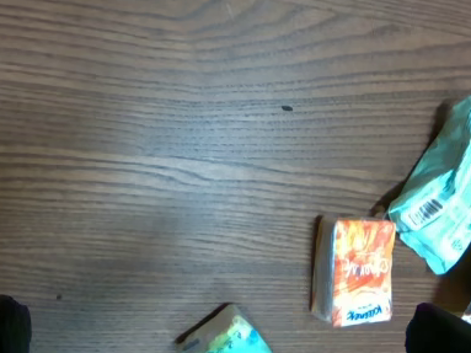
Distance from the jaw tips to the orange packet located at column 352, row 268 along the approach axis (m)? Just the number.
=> 0.152
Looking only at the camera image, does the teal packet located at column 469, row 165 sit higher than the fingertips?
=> yes
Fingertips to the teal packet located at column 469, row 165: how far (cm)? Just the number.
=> 27.4
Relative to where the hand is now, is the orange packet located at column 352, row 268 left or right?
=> right
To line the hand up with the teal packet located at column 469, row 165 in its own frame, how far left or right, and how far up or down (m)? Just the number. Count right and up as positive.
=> 0.186, -0.046
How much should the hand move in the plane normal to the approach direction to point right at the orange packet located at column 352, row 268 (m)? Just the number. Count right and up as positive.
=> 0.096, -0.106
